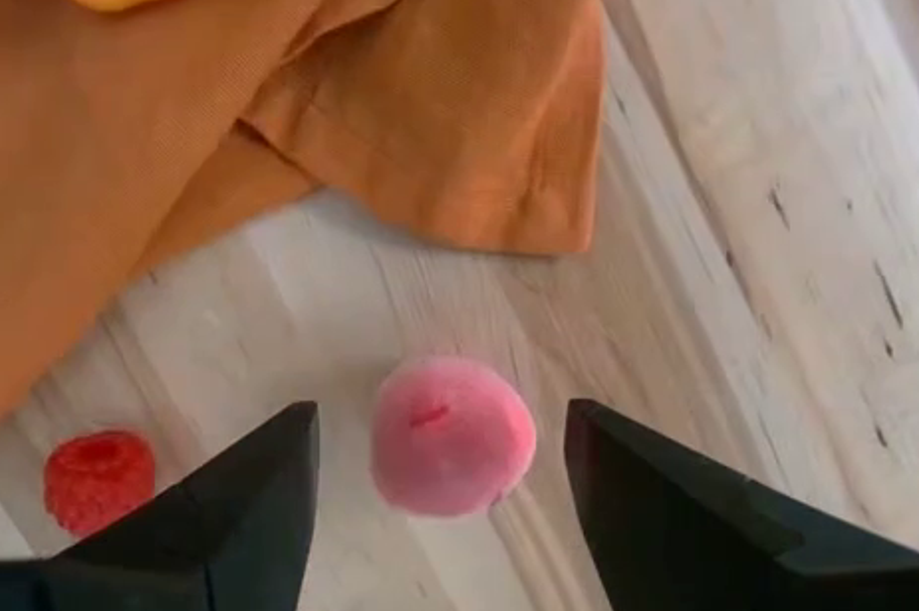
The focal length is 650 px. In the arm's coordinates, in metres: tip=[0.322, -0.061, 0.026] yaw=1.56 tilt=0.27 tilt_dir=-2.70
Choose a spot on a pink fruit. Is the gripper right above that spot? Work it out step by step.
Pink fruit: pixel (451, 437)
Spot straight below the gripper: (453, 418)
Offset right in the image ~ -0.001 m
Offset up in the image ~ -0.003 m
Image right, in the arm's axes = (cos(yaw), sin(yaw)) = (cos(1.56), sin(1.56)) = (0.011, 1.000)
Image up, in the arm's axes = (-sin(yaw), cos(yaw)) = (-1.000, 0.011)
Move = offset right * image right + offset up * image up = -0.001 * (0.011, 1.000) + (-0.003) * (-1.000, 0.011) = (0.003, -0.001) m
New position = tip + move = (0.322, -0.061) + (0.003, -0.001) = (0.325, -0.062) m
Distance to move = sqrt(0.003**2 + (-0.001)**2) = 0.003 m
Lined up (within 0.02 m)? 0.003 < 0.02, so yes
